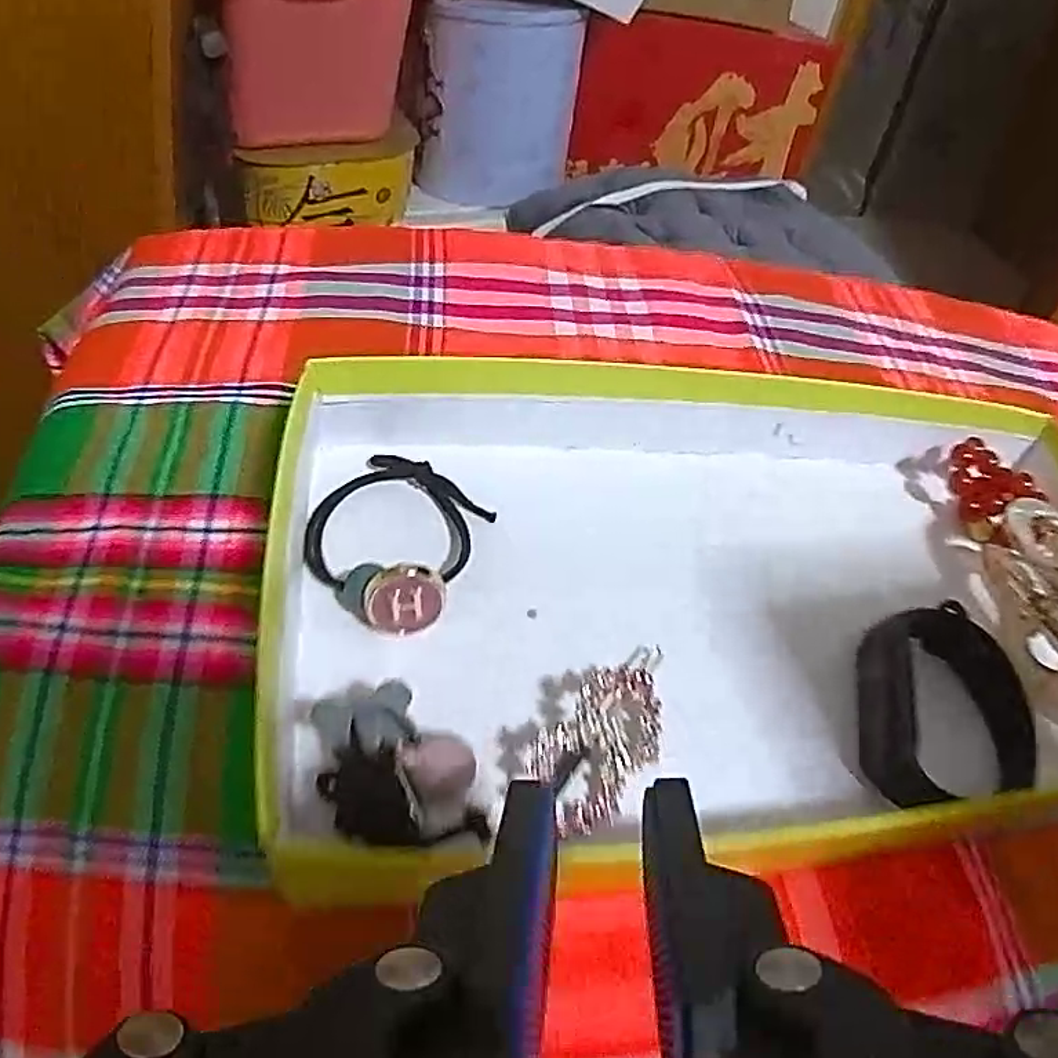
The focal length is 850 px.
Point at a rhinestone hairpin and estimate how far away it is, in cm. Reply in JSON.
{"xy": [597, 730], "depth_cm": 20.8}
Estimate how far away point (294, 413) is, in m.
0.217
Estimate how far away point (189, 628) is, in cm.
20.4
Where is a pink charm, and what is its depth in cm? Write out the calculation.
Pixel: (397, 585)
Endpoints: (357, 599), (444, 599)
Size in pixels = 444 − 357 = 87 px
Real size ≈ 2.2 cm
Depth = focal length × real size / size in pixels = 850 × 2.2 / 87 = 21.5 cm
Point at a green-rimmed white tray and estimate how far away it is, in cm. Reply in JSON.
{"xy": [687, 378], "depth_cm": 26.6}
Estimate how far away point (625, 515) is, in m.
0.260
